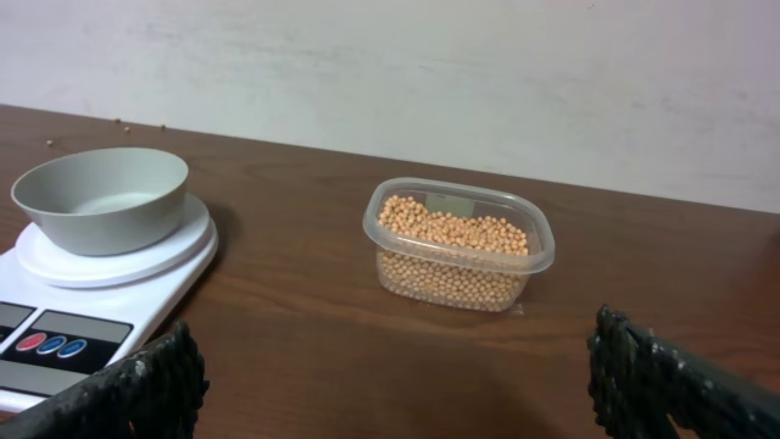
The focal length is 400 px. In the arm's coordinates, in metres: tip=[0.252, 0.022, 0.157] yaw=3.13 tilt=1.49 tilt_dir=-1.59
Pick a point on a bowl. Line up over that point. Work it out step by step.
Bowl: at (101, 196)
Where the gripper would land: below the image
Error right in the image ~ -0.254 m
Error up in the image ~ 0.255 m
Image right, in the arm's axes = (cos(yaw), sin(yaw)) = (cos(3.13), sin(3.13)) = (-1.000, 0.012)
Image up, in the arm's axes = (-sin(yaw), cos(yaw)) = (-0.012, -1.000)
Move = error right * image right + error up * image up = -0.254 * (-1.000, 0.012) + 0.255 * (-0.012, -1.000) = (0.251, -0.258) m
Goal = tip + move = (0.252, 0.022) + (0.251, -0.258) = (0.503, -0.236) m
Length of the move = sqrt(0.251**2 + (-0.258)**2) = 0.360 m
Lined up before moving (within 0.02 m)? 0.360 >= 0.02, so no
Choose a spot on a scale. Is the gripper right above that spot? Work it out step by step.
Scale: at (85, 305)
Where the gripper would land: below the image
Error right in the image ~ -0.206 m
Error up in the image ~ 0.149 m
Image right, in the arm's axes = (cos(yaw), sin(yaw)) = (cos(3.13), sin(3.13)) = (-1.000, 0.012)
Image up, in the arm's axes = (-sin(yaw), cos(yaw)) = (-0.012, -1.000)
Move = error right * image right + error up * image up = -0.206 * (-1.000, 0.012) + 0.149 * (-0.012, -1.000) = (0.204, -0.151) m
Goal = tip + move = (0.252, 0.022) + (0.204, -0.151) = (0.456, -0.129) m
Length of the move = sqrt(0.204**2 + (-0.151)**2) = 0.254 m
Lined up (within 0.02 m)? 0.254 >= 0.02, so no
